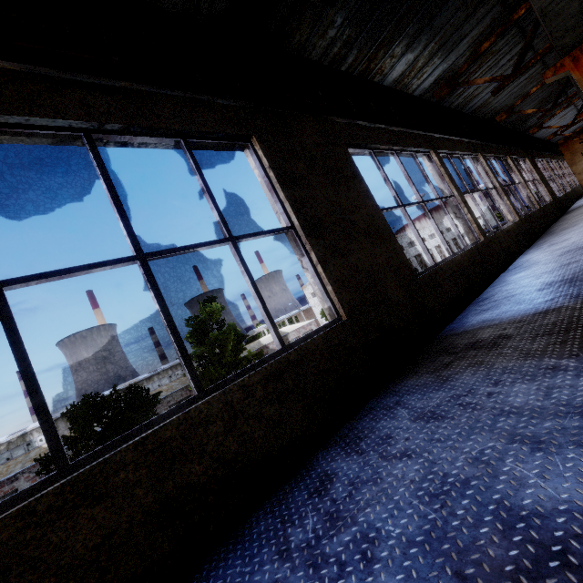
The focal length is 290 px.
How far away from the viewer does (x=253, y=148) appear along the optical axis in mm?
3799

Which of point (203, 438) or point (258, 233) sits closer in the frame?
point (203, 438)

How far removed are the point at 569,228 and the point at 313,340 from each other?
35.0ft

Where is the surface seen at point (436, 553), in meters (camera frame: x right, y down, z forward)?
(0.62, 1.12, 1.25)

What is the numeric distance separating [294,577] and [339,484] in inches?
26.0

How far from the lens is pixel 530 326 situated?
3.12m

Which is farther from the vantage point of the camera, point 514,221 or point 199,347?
point 199,347

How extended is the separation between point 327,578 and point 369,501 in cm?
48

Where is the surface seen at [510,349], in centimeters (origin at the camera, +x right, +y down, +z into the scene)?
(212, 56, 282)

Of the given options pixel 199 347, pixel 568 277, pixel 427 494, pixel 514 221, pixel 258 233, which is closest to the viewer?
pixel 427 494

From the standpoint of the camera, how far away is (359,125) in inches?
222

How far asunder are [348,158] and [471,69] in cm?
700

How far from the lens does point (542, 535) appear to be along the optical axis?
1.12 m

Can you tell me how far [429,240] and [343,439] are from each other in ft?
201

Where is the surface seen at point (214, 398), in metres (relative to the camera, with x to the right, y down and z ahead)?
(-0.62, 0.86, 2.35)

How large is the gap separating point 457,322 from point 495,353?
1.89m

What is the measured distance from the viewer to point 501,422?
186 centimetres

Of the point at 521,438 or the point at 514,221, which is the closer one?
the point at 521,438

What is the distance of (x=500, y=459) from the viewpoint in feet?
5.16

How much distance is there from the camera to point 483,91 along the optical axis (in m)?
10.2

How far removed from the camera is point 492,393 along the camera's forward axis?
2.22m

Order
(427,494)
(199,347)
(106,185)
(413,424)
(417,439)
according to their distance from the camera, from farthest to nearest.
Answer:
1. (199,347)
2. (106,185)
3. (413,424)
4. (417,439)
5. (427,494)

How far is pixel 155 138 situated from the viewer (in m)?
3.03
